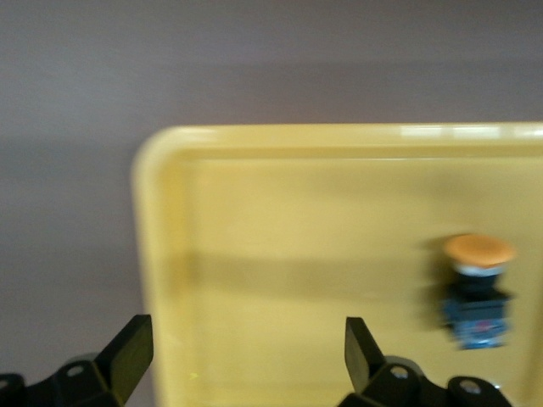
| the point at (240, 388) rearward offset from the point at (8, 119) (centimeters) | 4.9 |
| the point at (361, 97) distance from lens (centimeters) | 22.8 |
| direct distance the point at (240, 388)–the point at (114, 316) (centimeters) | 12.4 |
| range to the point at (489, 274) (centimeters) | 22.6 |
